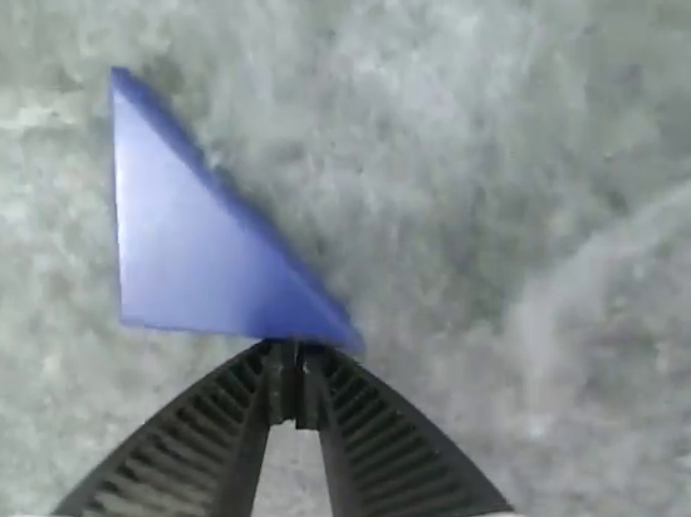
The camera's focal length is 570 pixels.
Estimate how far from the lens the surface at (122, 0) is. 101 mm
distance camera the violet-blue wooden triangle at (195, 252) 112 mm
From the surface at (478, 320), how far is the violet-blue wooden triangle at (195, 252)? 62 mm
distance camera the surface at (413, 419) 100 mm
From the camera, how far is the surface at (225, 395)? 104 mm
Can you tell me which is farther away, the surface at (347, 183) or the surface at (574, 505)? the surface at (574, 505)
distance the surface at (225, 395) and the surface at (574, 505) 96 mm
